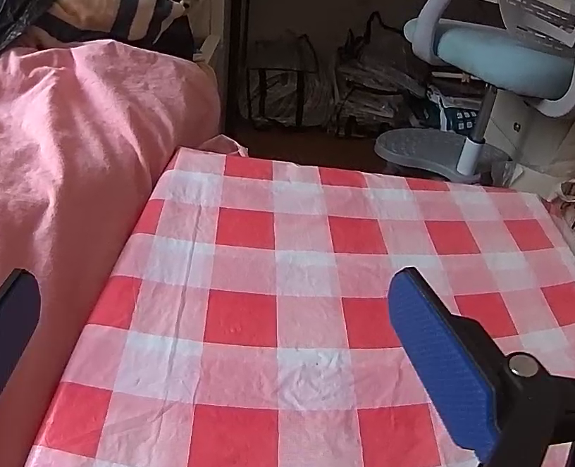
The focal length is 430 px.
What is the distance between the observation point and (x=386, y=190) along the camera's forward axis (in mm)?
502

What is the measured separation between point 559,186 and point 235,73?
100.0cm

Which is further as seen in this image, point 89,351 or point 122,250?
point 122,250

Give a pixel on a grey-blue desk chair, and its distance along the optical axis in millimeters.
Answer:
(539,32), 651 millimeters

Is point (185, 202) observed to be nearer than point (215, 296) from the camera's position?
No

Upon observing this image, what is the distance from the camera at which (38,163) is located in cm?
36.8

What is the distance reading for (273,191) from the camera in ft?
1.547

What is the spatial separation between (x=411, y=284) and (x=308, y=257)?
29.7 centimetres

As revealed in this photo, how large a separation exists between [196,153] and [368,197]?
0.675 ft

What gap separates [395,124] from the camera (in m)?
1.468

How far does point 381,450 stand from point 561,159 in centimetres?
93.6

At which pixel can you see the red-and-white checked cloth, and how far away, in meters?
(285, 328), 0.339 meters

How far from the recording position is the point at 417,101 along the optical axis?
1.494 meters

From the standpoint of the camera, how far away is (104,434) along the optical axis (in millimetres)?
241

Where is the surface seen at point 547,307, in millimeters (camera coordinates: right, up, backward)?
(266, -86, -382)

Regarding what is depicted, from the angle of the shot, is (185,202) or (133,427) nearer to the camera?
(133,427)

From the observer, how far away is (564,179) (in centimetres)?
91.9

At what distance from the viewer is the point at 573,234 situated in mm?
546

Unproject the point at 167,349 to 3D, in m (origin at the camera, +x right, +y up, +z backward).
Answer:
(-0.084, -0.088, -0.304)
